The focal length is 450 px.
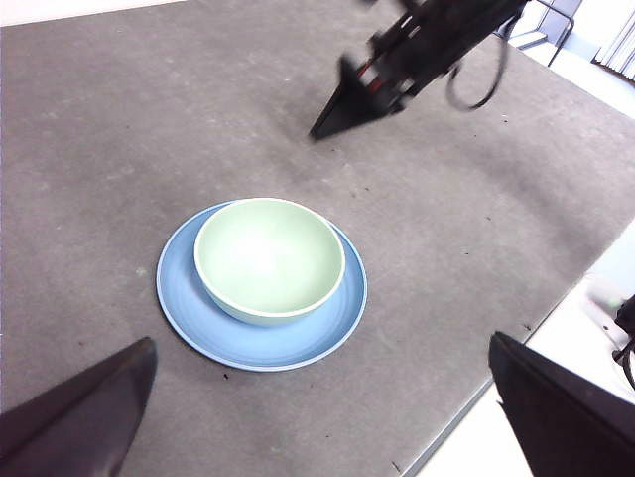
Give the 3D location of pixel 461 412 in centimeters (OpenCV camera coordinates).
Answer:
(12.5, 15.8, 41.3)

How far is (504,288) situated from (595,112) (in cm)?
55.4

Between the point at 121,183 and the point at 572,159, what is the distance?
0.675 m

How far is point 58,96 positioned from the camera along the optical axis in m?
0.578

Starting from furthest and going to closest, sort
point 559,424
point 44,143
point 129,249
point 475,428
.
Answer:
point 44,143 > point 129,249 > point 475,428 > point 559,424

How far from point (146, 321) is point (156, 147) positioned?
9.57 inches

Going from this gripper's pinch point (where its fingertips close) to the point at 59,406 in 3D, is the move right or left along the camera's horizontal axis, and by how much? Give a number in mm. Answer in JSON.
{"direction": "left", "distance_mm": 52}

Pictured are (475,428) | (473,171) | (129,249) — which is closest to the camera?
(475,428)

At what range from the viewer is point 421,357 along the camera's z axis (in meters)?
0.440

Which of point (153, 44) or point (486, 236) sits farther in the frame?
point (153, 44)

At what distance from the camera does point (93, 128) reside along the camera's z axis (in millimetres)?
554

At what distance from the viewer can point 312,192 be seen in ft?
1.833

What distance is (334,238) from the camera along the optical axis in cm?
45.9

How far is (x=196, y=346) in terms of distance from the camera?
0.386 meters

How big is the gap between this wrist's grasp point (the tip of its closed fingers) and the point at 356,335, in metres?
0.327

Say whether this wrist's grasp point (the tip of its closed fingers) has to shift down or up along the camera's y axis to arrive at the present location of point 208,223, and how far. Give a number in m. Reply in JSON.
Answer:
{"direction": "up", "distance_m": 0.045}

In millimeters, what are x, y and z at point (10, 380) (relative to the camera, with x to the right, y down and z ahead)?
(-244, 109, 350)

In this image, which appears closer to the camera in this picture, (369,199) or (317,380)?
(317,380)

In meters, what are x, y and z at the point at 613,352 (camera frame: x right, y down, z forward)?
(0.311, 0.122, 0.487)

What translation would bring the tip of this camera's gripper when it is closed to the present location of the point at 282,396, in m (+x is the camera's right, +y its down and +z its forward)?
(-0.038, 0.105, 0.265)

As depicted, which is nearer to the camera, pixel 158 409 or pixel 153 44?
pixel 158 409

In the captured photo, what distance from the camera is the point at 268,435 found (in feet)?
1.194

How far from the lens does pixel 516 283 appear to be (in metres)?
0.530

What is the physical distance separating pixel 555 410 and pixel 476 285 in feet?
1.450

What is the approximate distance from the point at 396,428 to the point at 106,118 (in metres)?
0.495

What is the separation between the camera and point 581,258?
1.914ft

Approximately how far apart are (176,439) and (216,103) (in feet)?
1.483
